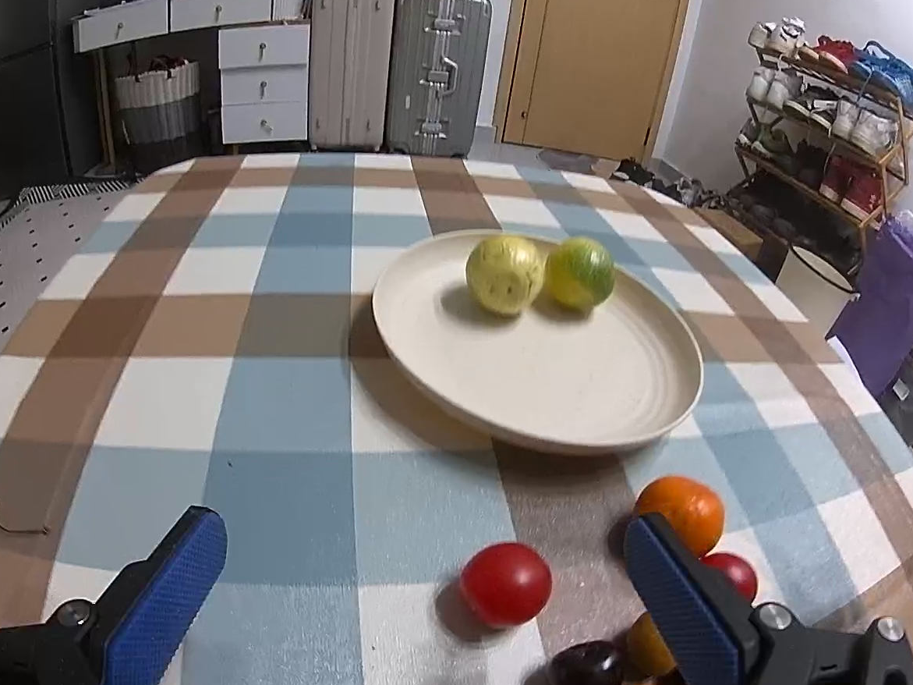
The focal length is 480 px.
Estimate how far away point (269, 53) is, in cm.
153.8
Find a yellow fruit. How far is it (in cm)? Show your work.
Position in the image: (505, 275)
Opposite edges: (491, 313), (517, 235)
Apparent size = √((517 - 491)² + (313 - 235)²) = 82 px
Actual size ≈ 5.6 cm
Distance = focal length × actual size / apparent size = 480 × 5.6 / 82 = 32.8 cm
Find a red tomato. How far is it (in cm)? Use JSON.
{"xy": [505, 583], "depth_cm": 16.7}
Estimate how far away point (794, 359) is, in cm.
36.8
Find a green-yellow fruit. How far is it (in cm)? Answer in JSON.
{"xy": [581, 272], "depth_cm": 32.3}
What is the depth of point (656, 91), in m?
2.523
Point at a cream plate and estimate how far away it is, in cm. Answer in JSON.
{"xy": [540, 399], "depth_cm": 28.2}
